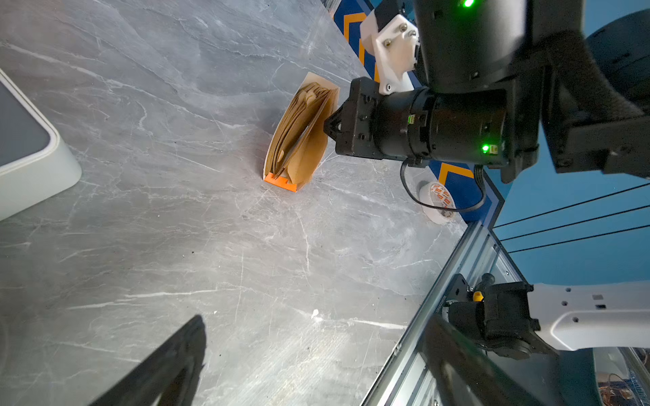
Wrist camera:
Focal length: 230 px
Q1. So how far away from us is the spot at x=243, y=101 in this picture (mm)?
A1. I'd say 383 millimetres.

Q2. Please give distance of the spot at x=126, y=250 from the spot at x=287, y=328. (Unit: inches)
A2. Roughly 7.8 inches in a straight line.

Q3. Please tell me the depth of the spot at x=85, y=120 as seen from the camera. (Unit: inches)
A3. Estimated at 10.4 inches.

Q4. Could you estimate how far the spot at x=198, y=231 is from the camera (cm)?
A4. Approximately 27.9 centimetres.

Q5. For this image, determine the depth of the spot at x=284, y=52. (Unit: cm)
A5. Approximately 48.0 centimetres.

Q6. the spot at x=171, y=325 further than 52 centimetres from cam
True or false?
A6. False.

